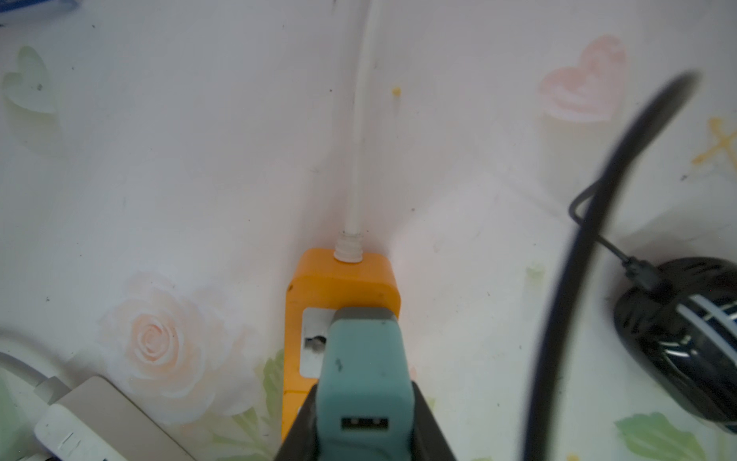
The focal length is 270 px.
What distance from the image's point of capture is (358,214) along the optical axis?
0.150 meters

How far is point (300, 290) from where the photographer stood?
4.60 inches

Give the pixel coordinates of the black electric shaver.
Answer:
[689,343]

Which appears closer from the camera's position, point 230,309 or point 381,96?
point 381,96

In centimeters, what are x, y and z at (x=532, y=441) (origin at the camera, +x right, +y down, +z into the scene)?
(10.4, 12.5, 16.5)

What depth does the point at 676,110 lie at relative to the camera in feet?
0.424

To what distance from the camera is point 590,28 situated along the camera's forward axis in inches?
4.99

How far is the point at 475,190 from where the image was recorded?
143 millimetres

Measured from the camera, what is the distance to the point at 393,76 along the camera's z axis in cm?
13.7

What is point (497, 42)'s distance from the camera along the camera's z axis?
0.131 meters

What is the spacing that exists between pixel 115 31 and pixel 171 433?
9.76 inches

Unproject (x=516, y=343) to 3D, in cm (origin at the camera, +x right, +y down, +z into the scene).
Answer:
(8.7, 6.2, 15.5)

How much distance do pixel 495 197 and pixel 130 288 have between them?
234 mm

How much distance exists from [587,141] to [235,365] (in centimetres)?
23.8

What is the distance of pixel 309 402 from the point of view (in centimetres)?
7.5

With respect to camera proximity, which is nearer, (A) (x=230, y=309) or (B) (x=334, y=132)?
(B) (x=334, y=132)

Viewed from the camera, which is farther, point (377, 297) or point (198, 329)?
point (198, 329)

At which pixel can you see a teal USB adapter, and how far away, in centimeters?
(362, 385), 7.1 centimeters

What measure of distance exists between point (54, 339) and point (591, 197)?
0.358 metres
